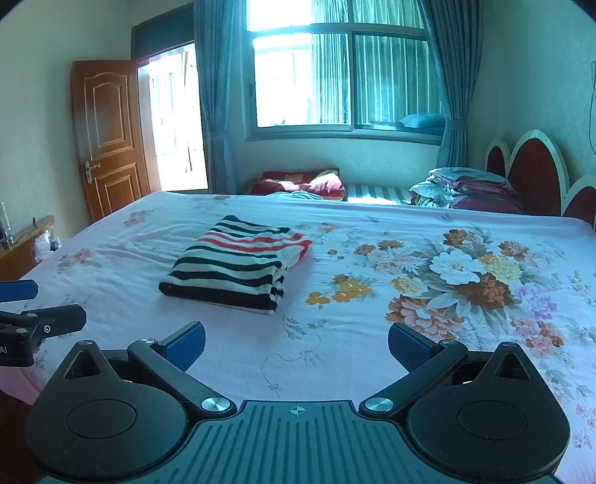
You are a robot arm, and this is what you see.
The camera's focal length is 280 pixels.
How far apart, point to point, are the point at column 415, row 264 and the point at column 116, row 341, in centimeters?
around 57.8 centimeters

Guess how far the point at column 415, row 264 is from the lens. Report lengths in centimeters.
around 54.7 centimeters

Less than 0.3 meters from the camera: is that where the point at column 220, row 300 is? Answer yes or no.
no

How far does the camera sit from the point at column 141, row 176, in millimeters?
around 2429 millimeters

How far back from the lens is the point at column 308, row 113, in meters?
around 2.163 meters

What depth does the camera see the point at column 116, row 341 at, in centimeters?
around 36.1 centimeters

